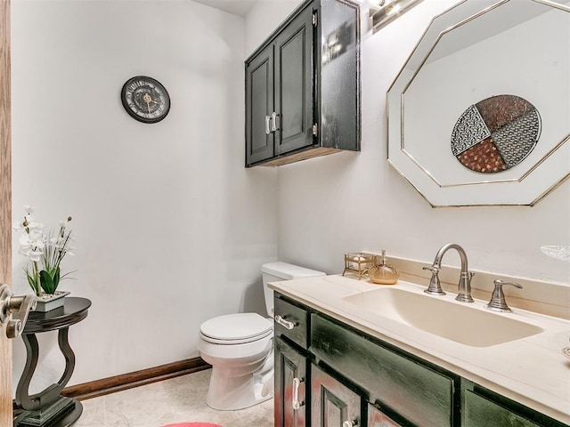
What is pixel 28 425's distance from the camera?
1525mm

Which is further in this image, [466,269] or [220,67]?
[220,67]

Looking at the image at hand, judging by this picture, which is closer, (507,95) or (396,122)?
(507,95)

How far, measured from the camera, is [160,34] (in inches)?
83.5

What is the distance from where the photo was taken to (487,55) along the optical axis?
3.63 ft

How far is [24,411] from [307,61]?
2377 millimetres

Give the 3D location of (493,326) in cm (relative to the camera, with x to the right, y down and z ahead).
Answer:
(64, 34, 95)

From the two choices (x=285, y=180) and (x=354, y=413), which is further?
(x=285, y=180)

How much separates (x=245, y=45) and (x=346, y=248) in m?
1.77

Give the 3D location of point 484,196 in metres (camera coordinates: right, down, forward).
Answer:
(0.71, -0.06, 1.11)

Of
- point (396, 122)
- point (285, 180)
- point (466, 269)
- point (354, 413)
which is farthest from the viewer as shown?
point (285, 180)

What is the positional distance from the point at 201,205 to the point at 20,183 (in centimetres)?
102

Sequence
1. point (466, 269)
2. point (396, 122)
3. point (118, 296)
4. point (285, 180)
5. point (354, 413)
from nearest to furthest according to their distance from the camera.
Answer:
1. point (354, 413)
2. point (466, 269)
3. point (396, 122)
4. point (118, 296)
5. point (285, 180)

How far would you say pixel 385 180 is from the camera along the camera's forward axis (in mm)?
1493

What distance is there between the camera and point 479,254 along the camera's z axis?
1128 mm

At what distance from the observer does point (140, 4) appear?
2051mm

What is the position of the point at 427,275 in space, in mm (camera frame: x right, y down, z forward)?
(591, 256, 1286)

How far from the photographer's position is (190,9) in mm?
2215

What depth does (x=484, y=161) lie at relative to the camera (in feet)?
3.67

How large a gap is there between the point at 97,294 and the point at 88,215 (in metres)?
0.50

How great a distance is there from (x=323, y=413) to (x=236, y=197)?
1633mm

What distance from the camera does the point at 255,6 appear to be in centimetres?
227

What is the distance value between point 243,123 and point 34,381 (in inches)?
82.6
